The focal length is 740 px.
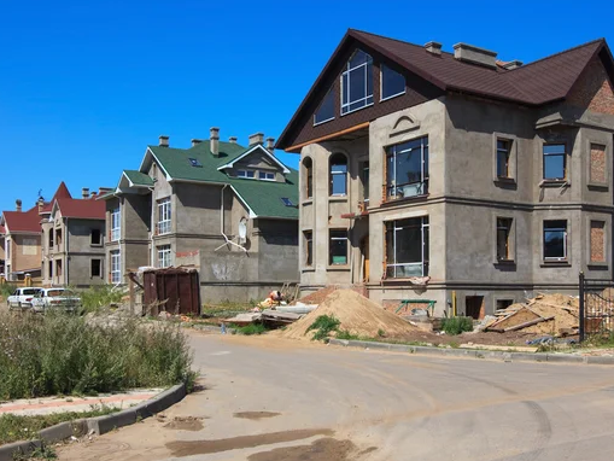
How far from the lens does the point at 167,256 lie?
45.9 metres

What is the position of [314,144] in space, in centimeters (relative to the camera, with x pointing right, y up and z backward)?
(33, 388, -3328)

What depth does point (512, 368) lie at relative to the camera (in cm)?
1460

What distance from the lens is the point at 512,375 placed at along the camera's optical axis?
13.4 meters

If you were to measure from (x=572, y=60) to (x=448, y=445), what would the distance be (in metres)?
24.9

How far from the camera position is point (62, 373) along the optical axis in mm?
10378

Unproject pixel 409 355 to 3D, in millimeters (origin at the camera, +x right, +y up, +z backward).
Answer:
(2457, -2991, -17759)

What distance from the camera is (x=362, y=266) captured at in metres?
32.3

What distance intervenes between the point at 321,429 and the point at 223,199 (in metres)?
37.4

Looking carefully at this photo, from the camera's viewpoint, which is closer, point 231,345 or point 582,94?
point 231,345

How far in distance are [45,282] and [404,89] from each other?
149 ft

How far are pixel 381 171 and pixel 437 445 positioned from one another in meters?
21.9

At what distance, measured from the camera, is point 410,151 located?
27.8 meters

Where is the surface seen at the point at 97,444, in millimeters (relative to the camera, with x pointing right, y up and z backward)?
(-2269, -2314, -8061)

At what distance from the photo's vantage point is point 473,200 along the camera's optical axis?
26.6 meters

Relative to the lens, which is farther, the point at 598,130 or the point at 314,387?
the point at 598,130

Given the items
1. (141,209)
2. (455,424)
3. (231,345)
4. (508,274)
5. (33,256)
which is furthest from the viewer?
(33,256)

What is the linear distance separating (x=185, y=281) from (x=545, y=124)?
15577 millimetres

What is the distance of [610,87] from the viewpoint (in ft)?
96.0

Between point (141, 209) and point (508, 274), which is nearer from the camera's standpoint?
point (508, 274)

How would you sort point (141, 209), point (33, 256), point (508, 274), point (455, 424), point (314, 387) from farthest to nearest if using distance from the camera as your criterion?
point (33, 256) → point (141, 209) → point (508, 274) → point (314, 387) → point (455, 424)

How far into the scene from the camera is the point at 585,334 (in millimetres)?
18265

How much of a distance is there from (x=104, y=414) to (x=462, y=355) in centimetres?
1039
